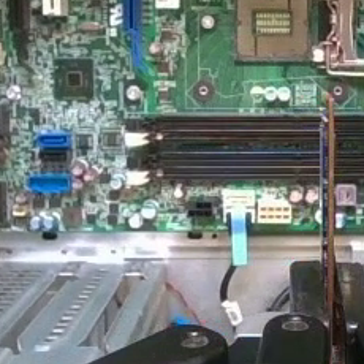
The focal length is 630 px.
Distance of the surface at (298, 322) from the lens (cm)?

12.5 cm, roughly.

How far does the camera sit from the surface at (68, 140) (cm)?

The camera is 35.9 cm from the surface at (68, 140).

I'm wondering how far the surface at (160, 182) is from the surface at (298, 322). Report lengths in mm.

Around 242 mm, point to point.

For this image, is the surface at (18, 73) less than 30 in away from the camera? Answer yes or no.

Yes.

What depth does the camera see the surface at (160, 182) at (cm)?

Its depth is about 36.3 cm.

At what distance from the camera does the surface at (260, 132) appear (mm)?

346 mm from the camera.

